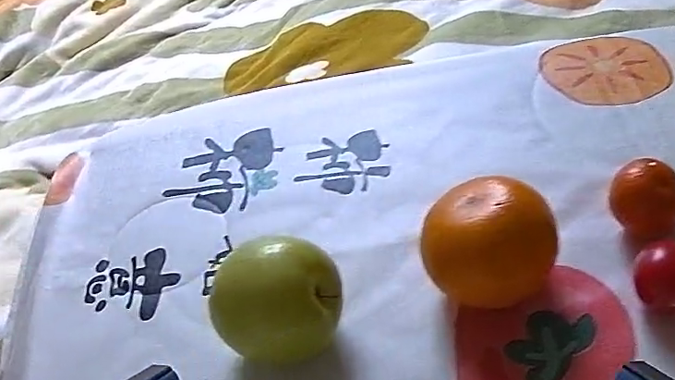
To approach the green apple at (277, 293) from the side facing the round orange at (488, 239), do I come in from the right or left, in the camera view?

right

Which vertical rule-of-thirds line is the round orange at (488, 239) farther from: right or left?

left

